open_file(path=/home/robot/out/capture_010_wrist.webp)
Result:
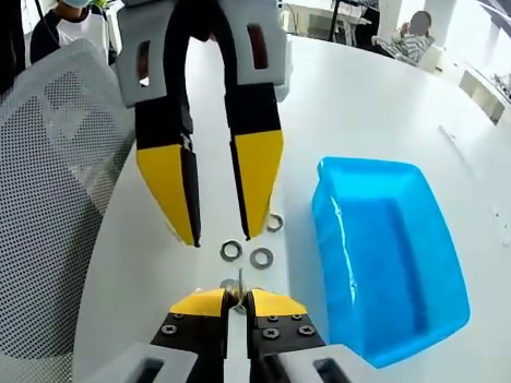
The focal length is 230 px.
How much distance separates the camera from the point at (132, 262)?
0.173 meters
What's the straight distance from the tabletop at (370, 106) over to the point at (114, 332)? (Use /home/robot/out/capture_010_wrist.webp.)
0.485 meters
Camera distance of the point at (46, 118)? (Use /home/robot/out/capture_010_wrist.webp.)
0.163 meters
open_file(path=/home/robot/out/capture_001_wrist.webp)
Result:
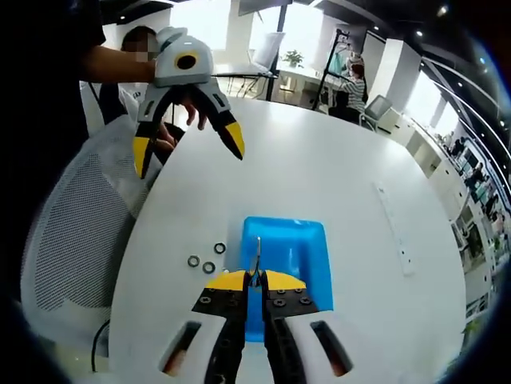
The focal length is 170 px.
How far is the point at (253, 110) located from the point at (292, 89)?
2.977 meters
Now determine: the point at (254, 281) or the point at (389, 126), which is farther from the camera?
The point at (389, 126)
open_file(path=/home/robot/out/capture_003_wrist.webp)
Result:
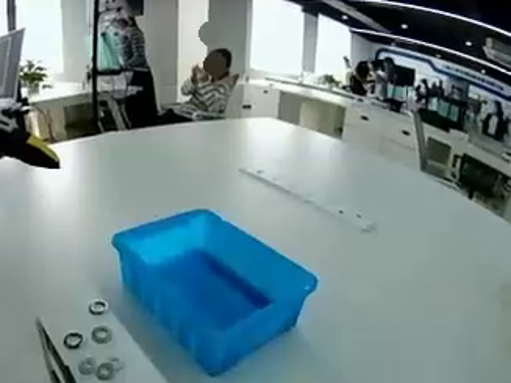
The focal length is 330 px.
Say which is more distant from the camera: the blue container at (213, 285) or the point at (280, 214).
The point at (280, 214)
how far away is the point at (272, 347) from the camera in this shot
0.268 meters
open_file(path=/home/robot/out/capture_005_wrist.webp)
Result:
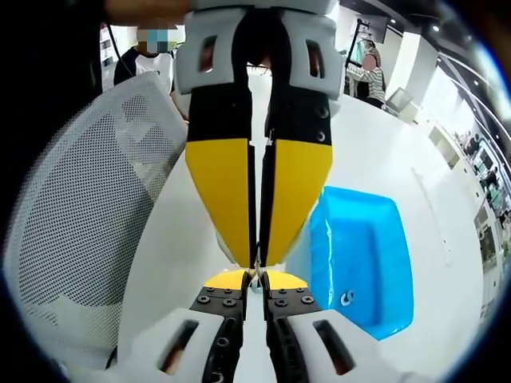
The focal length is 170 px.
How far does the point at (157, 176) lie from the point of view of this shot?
0.240 meters
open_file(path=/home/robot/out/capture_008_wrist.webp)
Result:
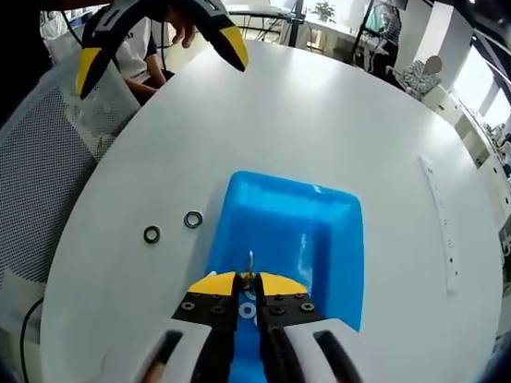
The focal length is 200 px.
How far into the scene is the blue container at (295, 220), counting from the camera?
0.201 meters
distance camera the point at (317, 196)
0.172 meters
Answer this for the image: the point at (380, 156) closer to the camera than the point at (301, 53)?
Yep
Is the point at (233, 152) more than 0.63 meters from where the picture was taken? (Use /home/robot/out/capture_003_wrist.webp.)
Yep
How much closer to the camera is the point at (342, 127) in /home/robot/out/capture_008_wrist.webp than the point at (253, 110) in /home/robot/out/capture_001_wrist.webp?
0.286 meters
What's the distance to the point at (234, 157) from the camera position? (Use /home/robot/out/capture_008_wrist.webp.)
0.243 meters
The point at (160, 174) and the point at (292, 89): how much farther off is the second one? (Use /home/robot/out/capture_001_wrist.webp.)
2.530 meters
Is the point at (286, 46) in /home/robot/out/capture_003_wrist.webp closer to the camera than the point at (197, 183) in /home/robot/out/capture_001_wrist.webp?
Nope
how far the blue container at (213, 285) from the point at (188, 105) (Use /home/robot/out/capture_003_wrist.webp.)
2.306 meters
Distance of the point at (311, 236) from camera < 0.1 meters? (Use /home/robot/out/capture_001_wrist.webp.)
Nope
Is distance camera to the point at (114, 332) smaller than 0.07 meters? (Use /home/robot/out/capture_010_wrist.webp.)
Nope
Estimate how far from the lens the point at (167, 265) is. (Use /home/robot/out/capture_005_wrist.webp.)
0.159 meters
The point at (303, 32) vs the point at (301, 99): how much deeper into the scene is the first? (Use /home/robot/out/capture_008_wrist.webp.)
1.329 meters
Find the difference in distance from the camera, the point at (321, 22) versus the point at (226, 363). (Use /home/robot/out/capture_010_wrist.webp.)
1.944 meters
